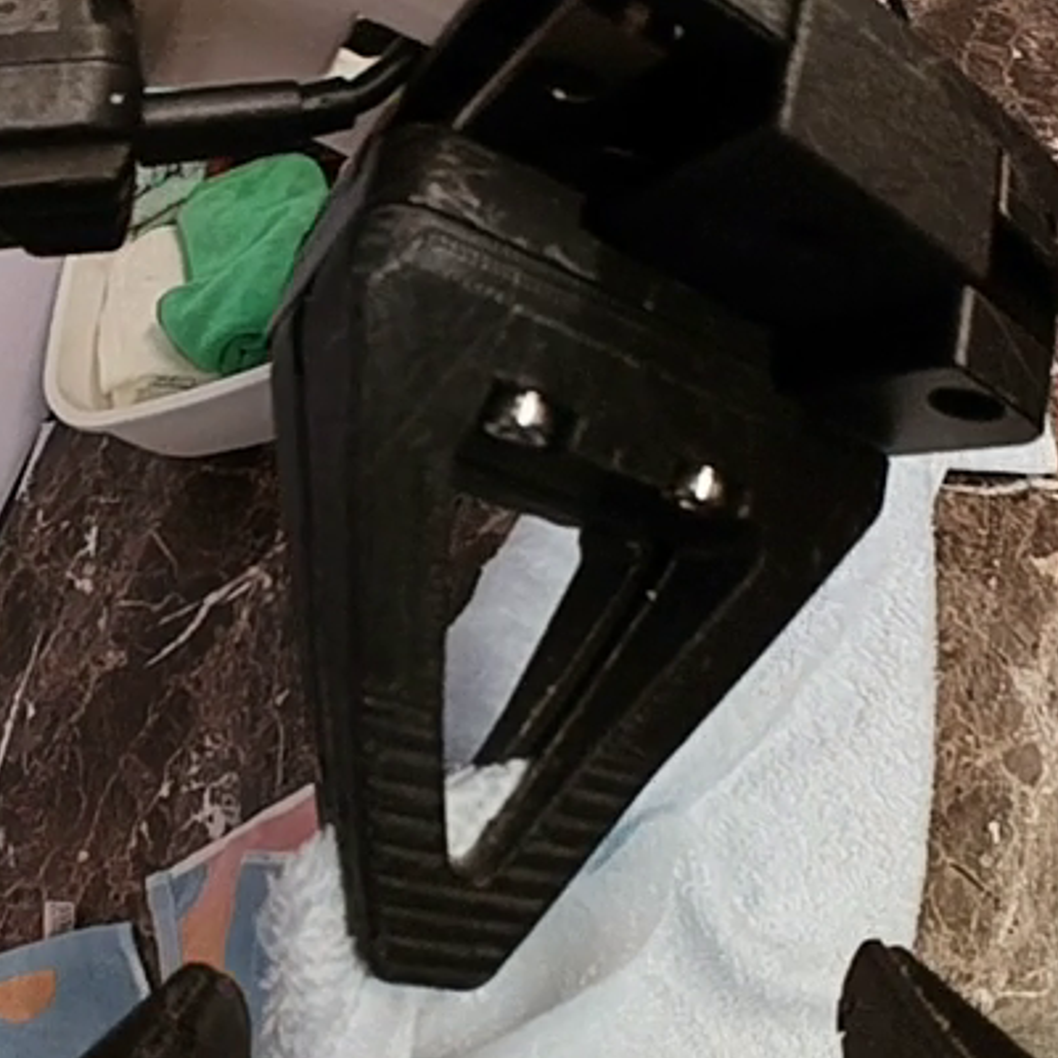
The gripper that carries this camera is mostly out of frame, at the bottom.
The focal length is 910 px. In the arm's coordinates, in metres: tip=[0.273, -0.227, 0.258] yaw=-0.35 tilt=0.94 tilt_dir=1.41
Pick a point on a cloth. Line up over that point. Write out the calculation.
Cloth: pixel (657, 1022)
Spot straight below the gripper: (712, 983)
Offset right in the picture ≈ -0.020 m
Offset up in the picture ≈ -0.014 m
Picture right, in the arm's axes = (cos(yaw), sin(yaw)) = (cos(-0.35), sin(-0.35)) = (0.939, -0.343)
Picture up, in the arm's axes = (-sin(yaw), cos(yaw)) = (0.343, 0.939)
Move = offset right × picture right + offset up × picture up = -0.020 × (0.939, -0.343) + (-0.014) × (0.343, 0.939) = (-0.024, -0.006) m
New position = tip + move = (0.273, -0.227) + (-0.024, -0.006) = (0.249, -0.233) m
Distance to move = √((-0.024)² + (-0.006)²) = 0.025 m
Lined up before moving (within 0.02 m)? 0.025 ≥ 0.02, so no
